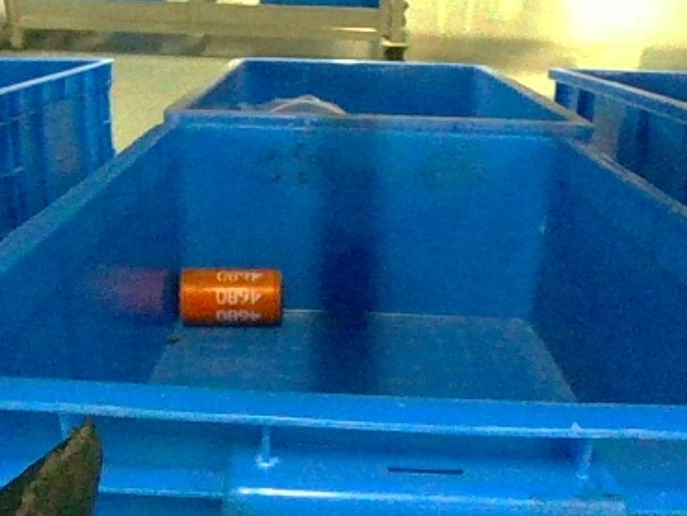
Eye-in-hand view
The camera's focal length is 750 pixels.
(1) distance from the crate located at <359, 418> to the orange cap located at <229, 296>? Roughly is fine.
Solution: 41 centimetres
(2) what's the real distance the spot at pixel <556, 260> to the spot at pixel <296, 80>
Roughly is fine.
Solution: 56 centimetres
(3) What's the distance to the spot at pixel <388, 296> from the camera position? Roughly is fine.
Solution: 62 centimetres
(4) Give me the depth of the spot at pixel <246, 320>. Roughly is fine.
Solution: 59 centimetres
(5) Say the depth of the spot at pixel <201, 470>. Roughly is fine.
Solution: 20 centimetres
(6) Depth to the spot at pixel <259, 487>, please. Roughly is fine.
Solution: 19 centimetres
